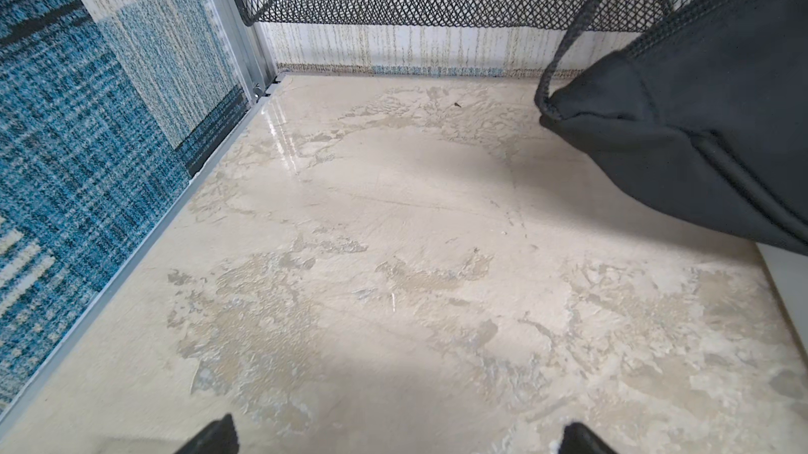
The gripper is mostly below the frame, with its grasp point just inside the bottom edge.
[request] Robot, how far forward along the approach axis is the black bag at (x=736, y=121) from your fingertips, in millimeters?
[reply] 52 millimeters.
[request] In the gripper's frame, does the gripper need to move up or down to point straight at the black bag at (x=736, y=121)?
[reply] Up.
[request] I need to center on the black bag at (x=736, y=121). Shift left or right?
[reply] Right.
